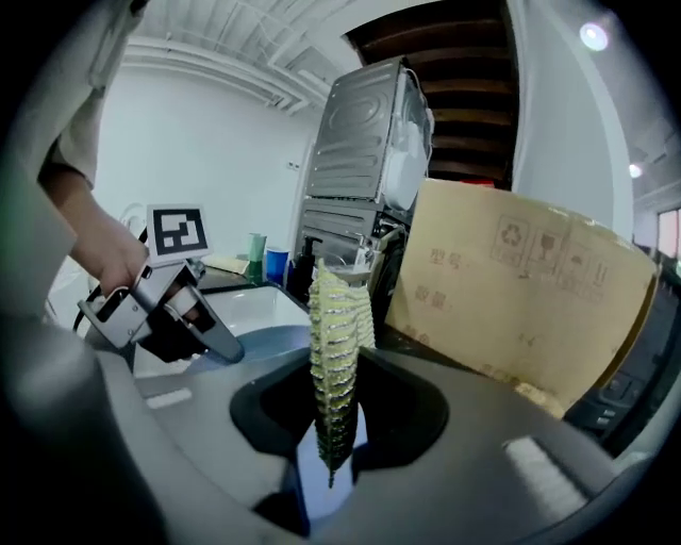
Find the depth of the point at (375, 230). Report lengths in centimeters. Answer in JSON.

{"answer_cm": 63.9}

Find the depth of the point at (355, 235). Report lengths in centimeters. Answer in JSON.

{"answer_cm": 67.9}

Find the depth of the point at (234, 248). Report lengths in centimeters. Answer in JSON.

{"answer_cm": 191.2}

